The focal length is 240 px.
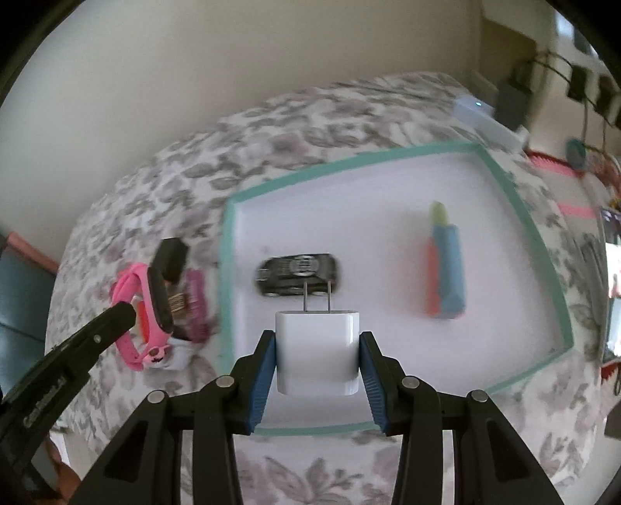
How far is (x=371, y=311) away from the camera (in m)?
0.187

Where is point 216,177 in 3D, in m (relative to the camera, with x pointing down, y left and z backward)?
(-0.144, 0.147, -0.315)

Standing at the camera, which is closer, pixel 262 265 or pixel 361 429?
pixel 361 429

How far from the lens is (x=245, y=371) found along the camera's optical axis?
84 mm

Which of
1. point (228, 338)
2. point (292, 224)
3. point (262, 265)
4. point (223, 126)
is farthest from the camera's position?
point (223, 126)

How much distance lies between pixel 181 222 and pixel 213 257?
10.1 centimetres

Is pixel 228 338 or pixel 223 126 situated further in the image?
pixel 223 126

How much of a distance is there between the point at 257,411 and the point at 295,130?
35.4 centimetres

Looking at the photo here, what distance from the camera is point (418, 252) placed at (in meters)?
0.195

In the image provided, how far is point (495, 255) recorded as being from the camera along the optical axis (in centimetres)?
17.3

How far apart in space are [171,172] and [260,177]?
241 mm

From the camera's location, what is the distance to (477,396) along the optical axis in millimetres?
63

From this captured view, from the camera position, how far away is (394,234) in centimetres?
20.8

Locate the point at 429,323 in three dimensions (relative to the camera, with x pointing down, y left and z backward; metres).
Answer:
(0.039, -0.090, -0.171)

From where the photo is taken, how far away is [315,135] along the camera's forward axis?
0.282 meters

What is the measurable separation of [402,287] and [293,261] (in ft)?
0.301

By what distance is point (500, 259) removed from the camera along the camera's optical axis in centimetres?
17.0
